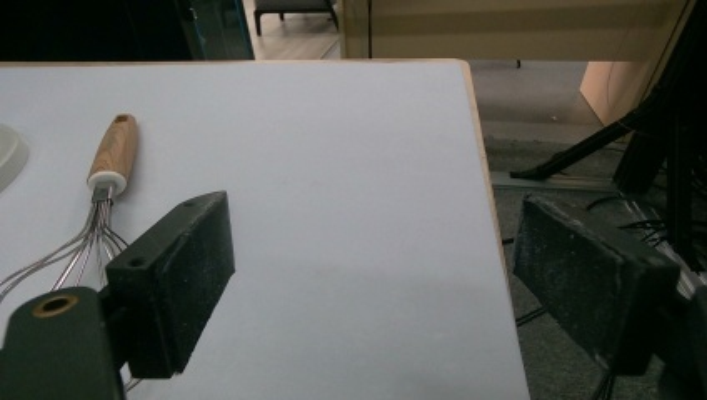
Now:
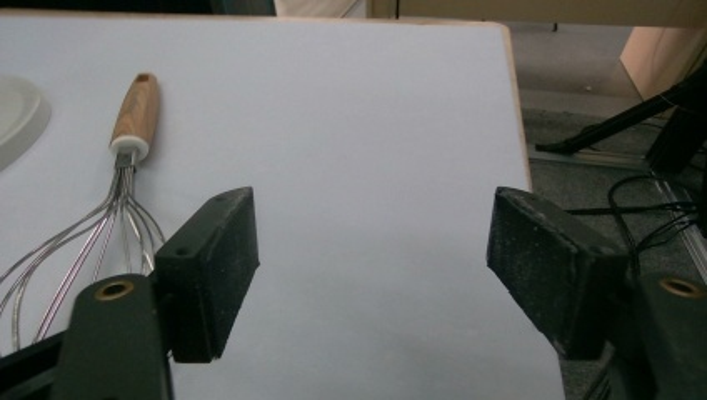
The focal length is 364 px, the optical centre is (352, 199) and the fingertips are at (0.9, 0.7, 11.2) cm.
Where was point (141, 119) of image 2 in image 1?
[119, 156]
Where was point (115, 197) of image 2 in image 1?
[92, 228]
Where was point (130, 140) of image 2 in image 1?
[108, 176]
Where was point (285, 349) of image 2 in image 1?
[260, 365]
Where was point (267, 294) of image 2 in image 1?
[242, 312]
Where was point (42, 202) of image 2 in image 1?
[16, 237]
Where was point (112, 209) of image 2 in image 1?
[88, 239]
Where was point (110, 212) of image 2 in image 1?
[87, 242]
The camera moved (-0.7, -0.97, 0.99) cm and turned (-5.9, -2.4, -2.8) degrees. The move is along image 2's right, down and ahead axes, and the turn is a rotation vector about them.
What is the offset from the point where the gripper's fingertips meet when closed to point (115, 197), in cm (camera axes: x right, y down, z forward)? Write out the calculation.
In image 1: (92, 228)
Lens distortion: small
Without the rotation = (92, 228) rotated by (5.9, 2.4, 2.8) degrees = (114, 178)
Disparity in y = 178 - 197 = -19 px
Pixels from centre = 178 - 199 = -21 px
Depth = (focal length * move down - pixels from centre * move ahead) / disparity = (364 * (-0.97) - (-21) * 0.99) / (-19) = (-353.08 - (-20.79)) / (-19) = -332.29 / (-19) = 17.5 cm
Right of the camera = (x - centre x) * depth / focal length = (115 - 352) * 17.5 / 364 = -11.4 cm
Down from the camera = (y - centre y) * depth / focal length = (197 - 199) * 17.5 / 364 = -0.1 cm
Offset = (right, down, depth) - fingertips = (-11.4, -0.1, 17.5) - (0.9, 0.7, 11.2) = (-12.3, -0.8, 6.3) cm
Between the fingers? no
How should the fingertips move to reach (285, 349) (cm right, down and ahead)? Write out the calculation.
In image 1: (260, 365)
Lens distortion: small
Without the rotation = (260, 365) rotated by (5.9, 2.4, 2.8) degrees = (273, 316)
Disparity in y = 316 - 349 = -33 px
Pixels from centre = 316 - 199 = 117 px
Depth = (focal length * move down - pixels from centre * move ahead) / disparity = (364 * (-0.97) - 117 * 0.99) / (-33) = (-353.08 - 115.83) / (-33) = -468.91 / (-33) = 14.2 cm
Right of the camera = (x - centre x) * depth / focal length = (285 - 352) * 14.2 / 364 = -2.6 cm
Down from the camera = (y - centre y) * depth / focal length = (349 - 199) * 14.2 / 364 = 5.9 cm
Offset = (right, down, depth) - fingertips = (-2.6, 5.9, 14.2) - (0.9, 0.7, 11.2) = (-3.5, 5.2, 3.0) cm
Between the fingers? no
